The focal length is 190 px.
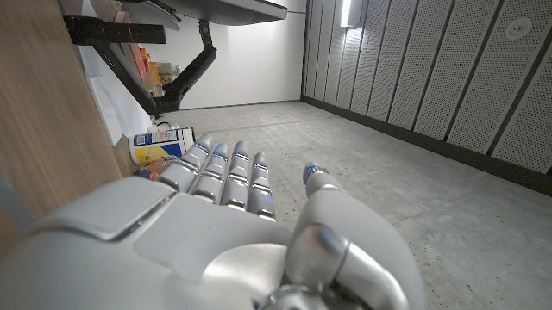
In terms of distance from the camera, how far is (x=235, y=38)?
1.96 meters

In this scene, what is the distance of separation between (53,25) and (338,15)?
199.1 centimetres

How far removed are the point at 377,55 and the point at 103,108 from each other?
167.2 centimetres

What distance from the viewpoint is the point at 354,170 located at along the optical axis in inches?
39.41

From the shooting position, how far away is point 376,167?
1.03 m

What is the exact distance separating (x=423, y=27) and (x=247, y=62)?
1.52 metres

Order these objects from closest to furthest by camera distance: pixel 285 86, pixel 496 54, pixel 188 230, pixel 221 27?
1. pixel 188 230
2. pixel 496 54
3. pixel 221 27
4. pixel 285 86

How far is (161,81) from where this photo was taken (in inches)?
50.88

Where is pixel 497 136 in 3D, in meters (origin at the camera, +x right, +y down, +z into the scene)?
(1.104, -0.105, 0.939)

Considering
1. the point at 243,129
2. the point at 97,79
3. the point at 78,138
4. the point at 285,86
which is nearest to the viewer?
the point at 78,138

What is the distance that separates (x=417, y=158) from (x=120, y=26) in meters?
1.39

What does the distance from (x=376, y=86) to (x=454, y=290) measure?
4.407ft

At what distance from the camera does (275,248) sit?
6.9 cm

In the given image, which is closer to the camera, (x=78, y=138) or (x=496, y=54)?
(x=78, y=138)

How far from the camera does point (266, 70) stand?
7.177ft

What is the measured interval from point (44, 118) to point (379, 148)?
1.39 meters

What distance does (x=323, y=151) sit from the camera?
3.871 feet

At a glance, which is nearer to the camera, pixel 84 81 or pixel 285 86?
pixel 84 81

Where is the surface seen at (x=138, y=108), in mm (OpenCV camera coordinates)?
(-607, -213, 868)

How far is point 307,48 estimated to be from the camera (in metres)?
2.20

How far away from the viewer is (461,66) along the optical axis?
1.02 meters

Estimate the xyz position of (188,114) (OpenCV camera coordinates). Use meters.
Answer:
(-0.813, -0.402, 1.856)

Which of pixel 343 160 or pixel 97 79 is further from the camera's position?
pixel 343 160
